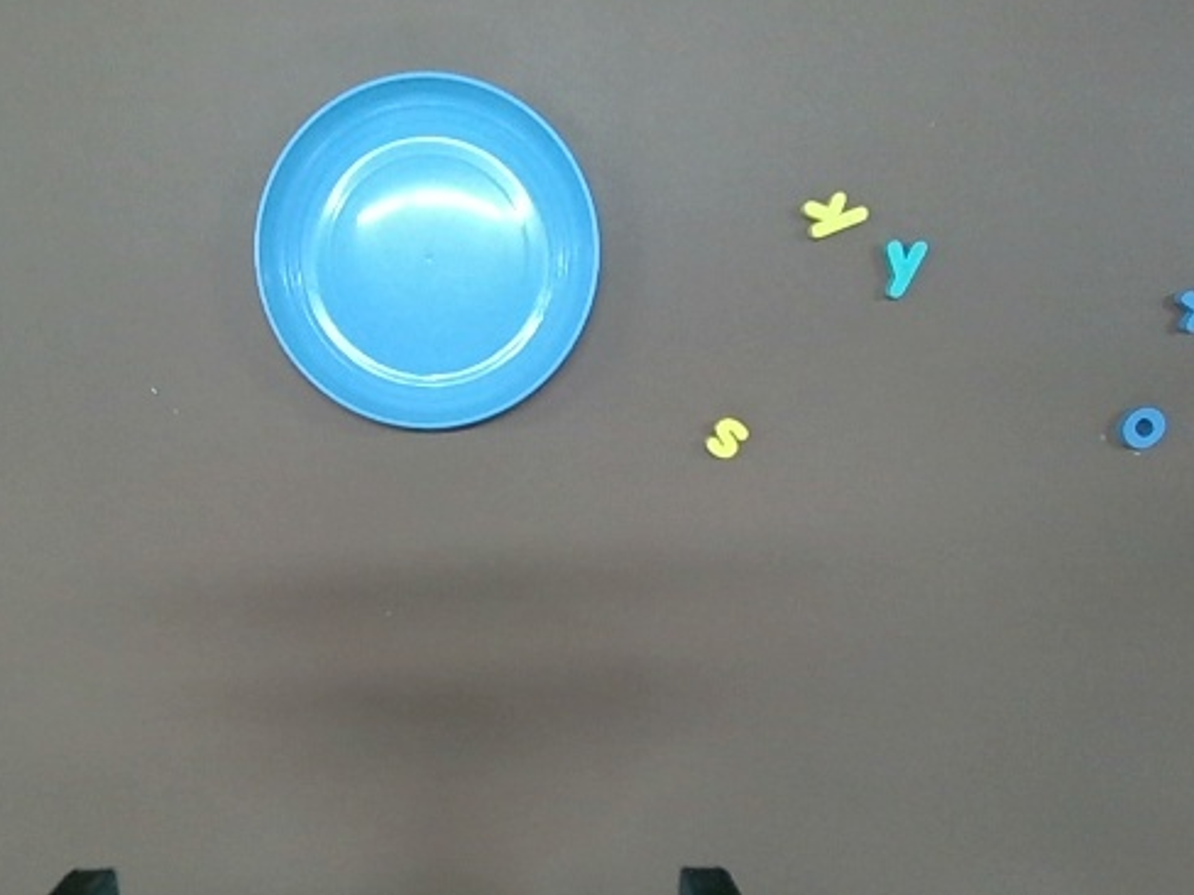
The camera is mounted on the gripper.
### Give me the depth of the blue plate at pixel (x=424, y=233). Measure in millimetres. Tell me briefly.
Close to 555mm.

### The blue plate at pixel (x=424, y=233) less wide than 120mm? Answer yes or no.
No

